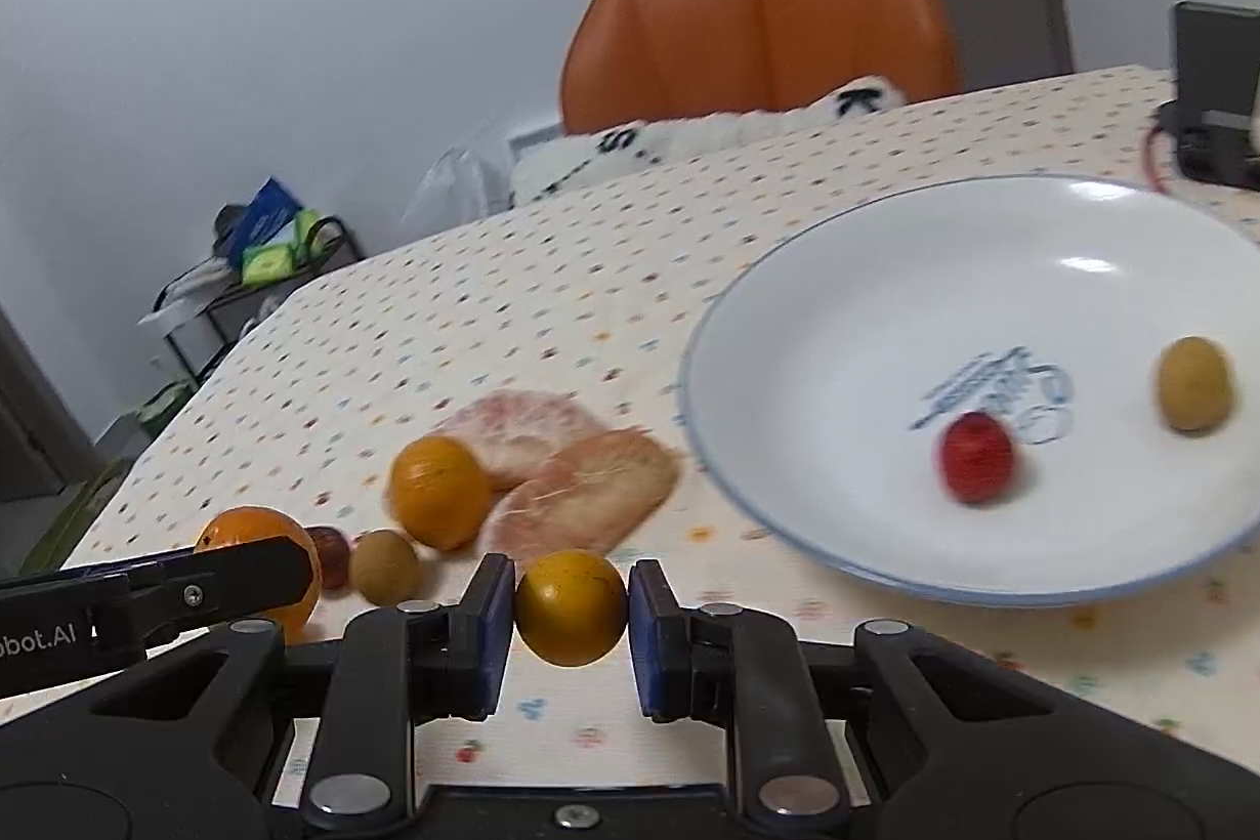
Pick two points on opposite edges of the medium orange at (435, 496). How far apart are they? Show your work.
Real size ≈ 3.7 cm
Edges: (411, 539), (465, 446)
Apparent size = √((465 − 411)² + (539 − 446)²) = 108 px
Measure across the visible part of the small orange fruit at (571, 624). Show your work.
Real size ≈ 2.0 cm
Edges: (571, 550), (571, 667)
Apparent size = 667 − 550 = 117 px
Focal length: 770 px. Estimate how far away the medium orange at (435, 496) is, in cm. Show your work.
Distance from the camera = focal length × real size / apparent size = 770 × 3.7 / 108 = 26.4 cm
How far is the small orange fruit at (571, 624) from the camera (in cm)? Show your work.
Distance from the camera = focal length × real size / apparent size = 770 × 2.0 / 117 = 13.2 cm
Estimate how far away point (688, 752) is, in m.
0.17
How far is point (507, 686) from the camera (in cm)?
20.7
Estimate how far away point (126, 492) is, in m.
0.42
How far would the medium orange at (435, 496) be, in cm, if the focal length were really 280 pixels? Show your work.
Distance from the camera = focal length × real size / apparent size = 280 × 3.7 / 108 = 9.6 cm
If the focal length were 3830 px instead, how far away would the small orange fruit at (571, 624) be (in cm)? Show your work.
Distance from the camera = focal length × real size / apparent size = 3830 × 2.0 / 117 = 65.5 cm
